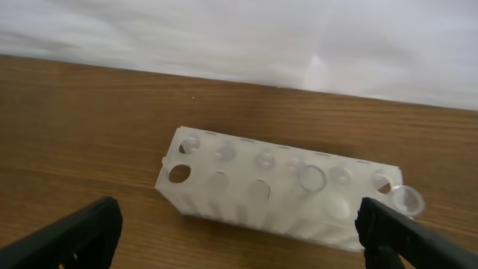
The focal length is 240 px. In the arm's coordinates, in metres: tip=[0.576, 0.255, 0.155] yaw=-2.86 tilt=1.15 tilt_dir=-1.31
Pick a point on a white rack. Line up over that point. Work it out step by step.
White rack: pixel (278, 190)
Spot straight below the gripper: (243, 254)
Error right in the image ≈ 0.026 m
Error up in the image ≈ 0.034 m
Image right, in the arm's axes = (cos(yaw), sin(yaw)) = (cos(-2.86), sin(-2.86)) = (-0.961, -0.278)
Image up, in the arm's axes = (-sin(yaw), cos(yaw)) = (0.278, -0.961)
Move = error right × image right + error up × image up = 0.026 × (-0.961, -0.278) + 0.034 × (0.278, -0.961) = (-0.016, -0.040) m
Goal = tip + move = (0.576, 0.255) + (-0.016, -0.040) = (0.560, 0.215) m
Length of the move = √((-0.016)² + (-0.040)²) = 0.043 m
Lined up already (within 0.02 m)? 0.043 ≥ 0.02, so no
